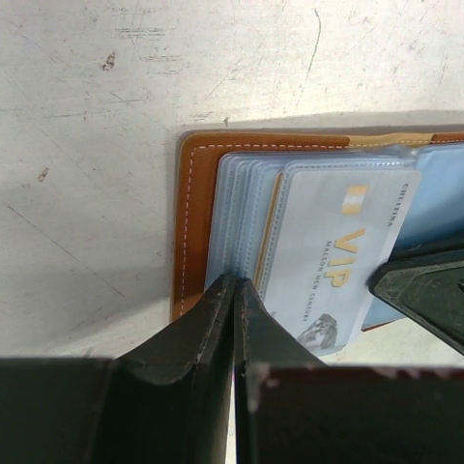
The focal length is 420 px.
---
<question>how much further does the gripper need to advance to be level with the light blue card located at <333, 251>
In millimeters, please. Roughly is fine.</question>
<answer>14 mm.</answer>
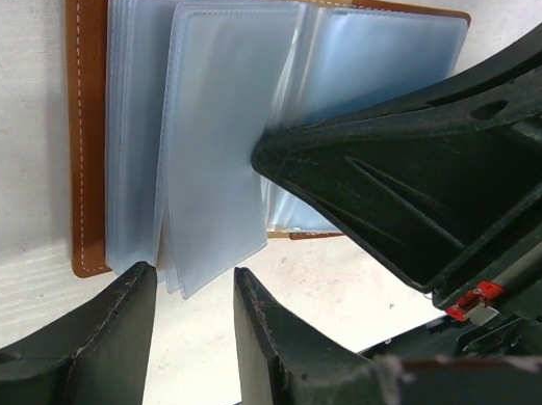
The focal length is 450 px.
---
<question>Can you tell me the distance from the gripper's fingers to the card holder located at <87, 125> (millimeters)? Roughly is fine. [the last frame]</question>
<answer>60 mm.</answer>
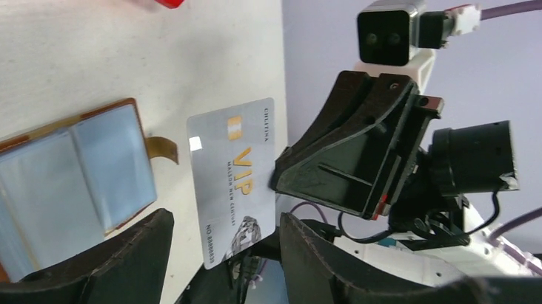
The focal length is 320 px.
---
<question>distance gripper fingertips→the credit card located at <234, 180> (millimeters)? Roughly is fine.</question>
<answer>23 mm.</answer>
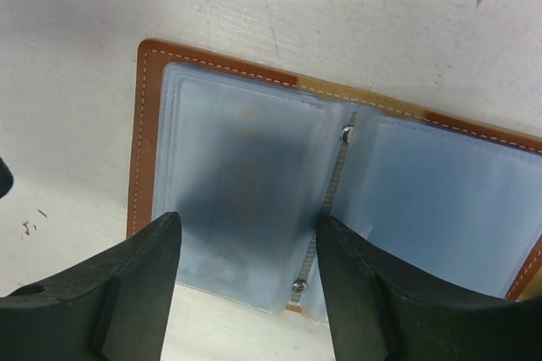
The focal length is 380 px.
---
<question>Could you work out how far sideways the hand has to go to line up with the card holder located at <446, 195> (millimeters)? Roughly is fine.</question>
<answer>71 mm right.</answer>
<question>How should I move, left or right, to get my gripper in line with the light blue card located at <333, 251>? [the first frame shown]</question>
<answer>Right.</answer>
